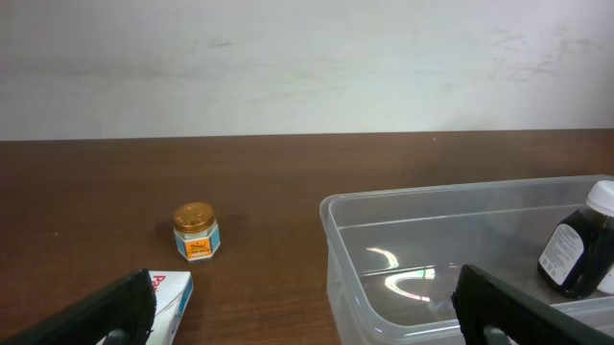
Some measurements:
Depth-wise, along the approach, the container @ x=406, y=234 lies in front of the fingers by 170 millimeters.
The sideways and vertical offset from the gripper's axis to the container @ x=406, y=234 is 93 millimeters right and 111 millimeters down.
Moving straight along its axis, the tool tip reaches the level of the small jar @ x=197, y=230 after 178 millimeters.
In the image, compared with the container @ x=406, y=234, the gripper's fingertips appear lower.
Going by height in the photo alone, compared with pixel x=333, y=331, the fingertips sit higher.
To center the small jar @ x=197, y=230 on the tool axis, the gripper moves 109 millimeters left and 113 millimeters down.
